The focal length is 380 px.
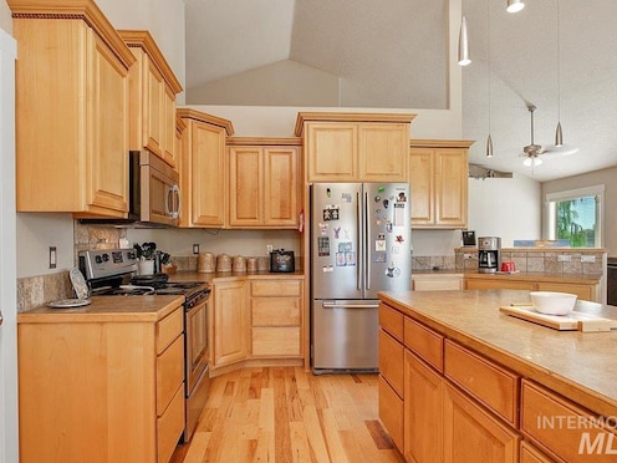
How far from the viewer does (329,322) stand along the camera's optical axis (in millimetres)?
3536

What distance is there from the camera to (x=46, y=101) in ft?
5.45

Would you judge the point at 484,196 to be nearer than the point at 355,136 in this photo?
No

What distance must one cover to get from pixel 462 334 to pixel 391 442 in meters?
1.30

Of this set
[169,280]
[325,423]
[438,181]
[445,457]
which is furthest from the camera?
[438,181]

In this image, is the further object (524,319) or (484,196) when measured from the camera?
(484,196)

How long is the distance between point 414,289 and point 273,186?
1755 millimetres

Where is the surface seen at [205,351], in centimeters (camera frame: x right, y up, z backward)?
(-75, -88, -280)

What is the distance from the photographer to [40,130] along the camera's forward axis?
5.46 feet

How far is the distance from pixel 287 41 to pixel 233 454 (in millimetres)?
5793

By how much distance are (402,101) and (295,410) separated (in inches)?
226

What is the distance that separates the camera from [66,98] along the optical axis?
166 cm

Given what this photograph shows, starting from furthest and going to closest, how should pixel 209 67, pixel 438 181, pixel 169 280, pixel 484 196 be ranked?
pixel 484 196 > pixel 209 67 > pixel 438 181 > pixel 169 280

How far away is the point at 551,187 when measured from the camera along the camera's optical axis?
9.83 meters

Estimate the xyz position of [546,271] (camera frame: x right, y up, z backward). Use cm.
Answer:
(252, -43, -421)

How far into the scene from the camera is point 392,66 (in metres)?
5.88

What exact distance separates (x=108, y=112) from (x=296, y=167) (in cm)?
226

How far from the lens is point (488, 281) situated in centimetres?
394

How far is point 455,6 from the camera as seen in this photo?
13.9 ft

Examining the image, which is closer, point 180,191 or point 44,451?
point 44,451

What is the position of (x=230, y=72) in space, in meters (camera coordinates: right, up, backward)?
(-1.35, 2.73, -6.54)

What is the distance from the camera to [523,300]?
206 centimetres

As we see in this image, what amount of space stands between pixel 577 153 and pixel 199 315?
26.1 feet
